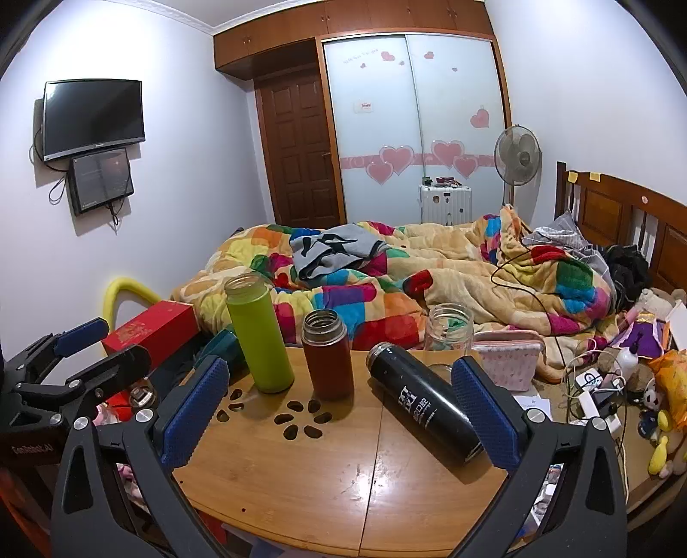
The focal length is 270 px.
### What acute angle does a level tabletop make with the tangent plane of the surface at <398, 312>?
30°

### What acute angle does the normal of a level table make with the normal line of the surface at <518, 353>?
78°

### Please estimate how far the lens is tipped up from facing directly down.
66°

